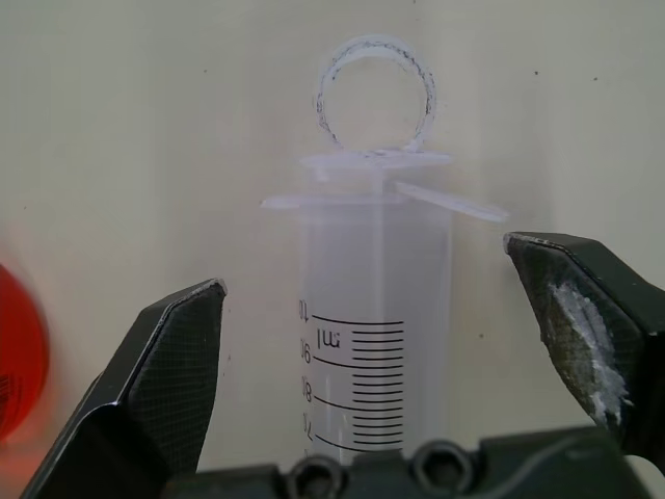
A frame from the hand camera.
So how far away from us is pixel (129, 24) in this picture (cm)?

~11.8 cm

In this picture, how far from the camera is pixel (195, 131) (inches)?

~4.6 in

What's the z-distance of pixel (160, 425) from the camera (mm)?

~67 mm

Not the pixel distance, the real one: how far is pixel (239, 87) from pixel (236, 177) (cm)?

~2.4 cm

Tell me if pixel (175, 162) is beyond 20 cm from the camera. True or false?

false

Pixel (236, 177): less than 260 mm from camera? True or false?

true

